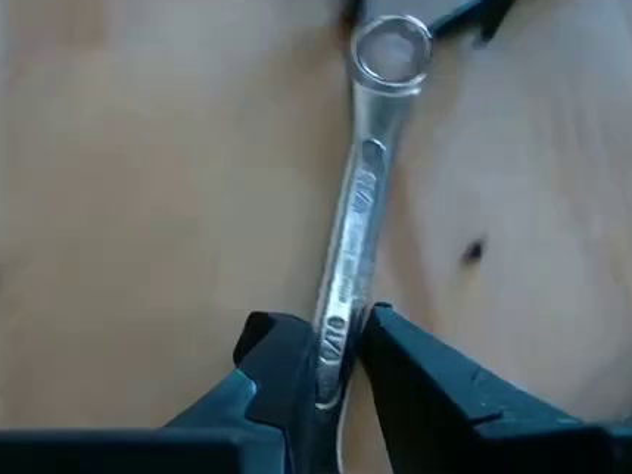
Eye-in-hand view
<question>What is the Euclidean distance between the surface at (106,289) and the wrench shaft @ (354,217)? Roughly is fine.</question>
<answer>Just about 6cm.</answer>
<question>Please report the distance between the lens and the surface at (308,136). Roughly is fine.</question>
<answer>About 11cm from the camera.</answer>
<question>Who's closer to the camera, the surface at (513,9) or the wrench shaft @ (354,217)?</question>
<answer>the wrench shaft @ (354,217)</answer>
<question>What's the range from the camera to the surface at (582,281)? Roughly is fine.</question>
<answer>I'd say 11cm.</answer>
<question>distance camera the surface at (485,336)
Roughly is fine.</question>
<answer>That's 10cm.</answer>
